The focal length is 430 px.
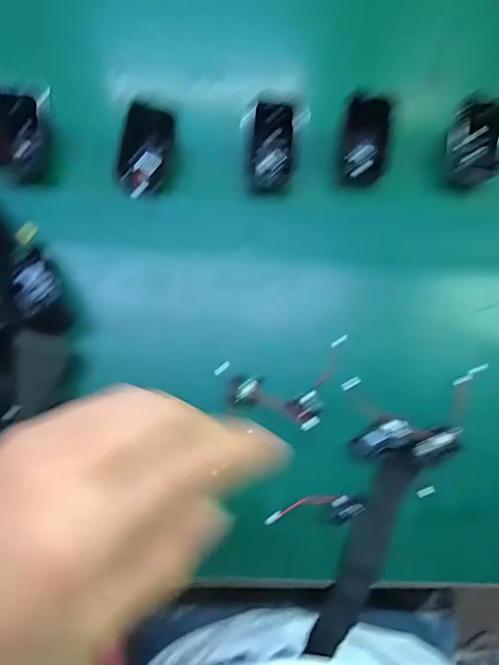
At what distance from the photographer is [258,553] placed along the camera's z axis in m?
0.304

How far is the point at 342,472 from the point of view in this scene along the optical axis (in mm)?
324

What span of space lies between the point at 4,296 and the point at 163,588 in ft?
0.812

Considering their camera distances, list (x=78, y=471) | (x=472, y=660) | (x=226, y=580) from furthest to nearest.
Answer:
(x=472, y=660), (x=226, y=580), (x=78, y=471)

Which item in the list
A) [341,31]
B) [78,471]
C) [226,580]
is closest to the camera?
[78,471]

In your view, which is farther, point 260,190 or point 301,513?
point 260,190

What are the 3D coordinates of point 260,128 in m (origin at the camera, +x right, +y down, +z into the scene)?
(0.010, -0.171, 0.357)

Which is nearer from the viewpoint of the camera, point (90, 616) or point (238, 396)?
point (90, 616)

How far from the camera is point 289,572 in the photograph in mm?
304

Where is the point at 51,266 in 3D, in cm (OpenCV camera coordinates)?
(-15.8, -5.3, 34.1)

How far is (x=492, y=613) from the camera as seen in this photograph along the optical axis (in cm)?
90.3

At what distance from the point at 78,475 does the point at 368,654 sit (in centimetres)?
35.9

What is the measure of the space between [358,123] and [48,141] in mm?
272

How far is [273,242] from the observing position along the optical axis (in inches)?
16.16

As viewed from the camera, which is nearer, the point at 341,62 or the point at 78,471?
the point at 78,471

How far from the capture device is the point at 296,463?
327 mm

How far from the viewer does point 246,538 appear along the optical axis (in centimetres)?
30.5

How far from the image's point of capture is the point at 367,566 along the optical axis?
0.307 meters

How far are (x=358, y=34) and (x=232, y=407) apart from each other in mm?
846

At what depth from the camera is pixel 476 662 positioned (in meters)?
0.929

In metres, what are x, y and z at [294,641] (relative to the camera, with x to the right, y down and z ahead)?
(0.038, 0.262, 0.361)

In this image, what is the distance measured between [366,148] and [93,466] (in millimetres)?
343

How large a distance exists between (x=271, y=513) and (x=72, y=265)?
0.249 m
